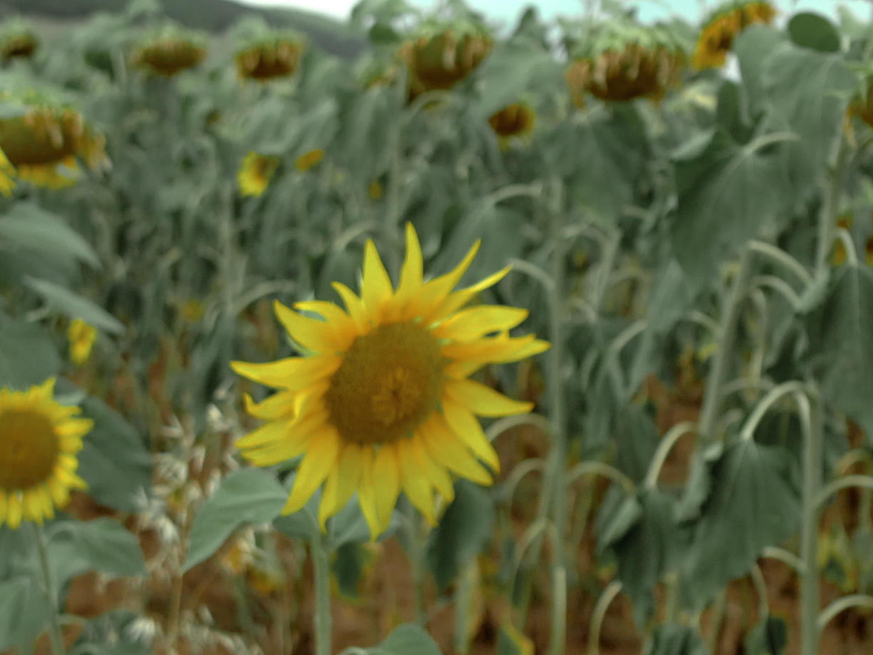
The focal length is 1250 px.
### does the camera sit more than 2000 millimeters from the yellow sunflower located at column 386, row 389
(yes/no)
no

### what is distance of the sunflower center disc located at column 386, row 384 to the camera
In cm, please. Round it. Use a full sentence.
The sunflower center disc located at column 386, row 384 appears at a camera distance of 75 centimeters.

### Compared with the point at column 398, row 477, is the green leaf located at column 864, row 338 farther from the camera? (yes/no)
yes

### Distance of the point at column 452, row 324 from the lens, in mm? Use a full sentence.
The point at column 452, row 324 lies at roughly 757 millimeters from the camera.

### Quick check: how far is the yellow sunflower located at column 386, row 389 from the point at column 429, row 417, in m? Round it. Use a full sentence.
The real-world distance between the yellow sunflower located at column 386, row 389 and the point at column 429, row 417 is approximately 0.05 meters.

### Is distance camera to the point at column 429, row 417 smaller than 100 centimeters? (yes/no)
yes

